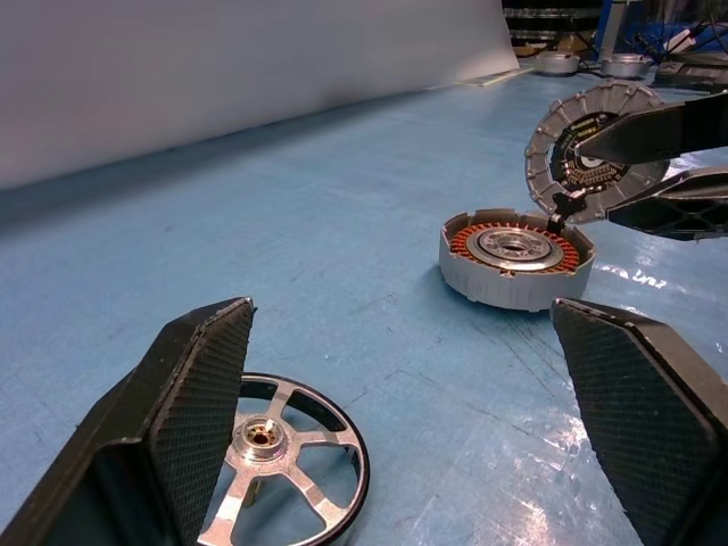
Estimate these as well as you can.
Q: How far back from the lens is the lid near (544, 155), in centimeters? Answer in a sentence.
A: The lid near (544, 155) has a depth from the camera of 30.5 centimeters.
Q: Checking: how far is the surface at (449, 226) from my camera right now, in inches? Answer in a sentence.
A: From the viewpoint of this photo, the surface at (449, 226) is 12.0 inches away.
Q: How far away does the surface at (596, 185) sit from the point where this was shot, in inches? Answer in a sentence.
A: Seen from the camera, the surface at (596, 185) lies at a depth of 11.2 inches.
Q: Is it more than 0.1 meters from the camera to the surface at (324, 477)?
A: yep
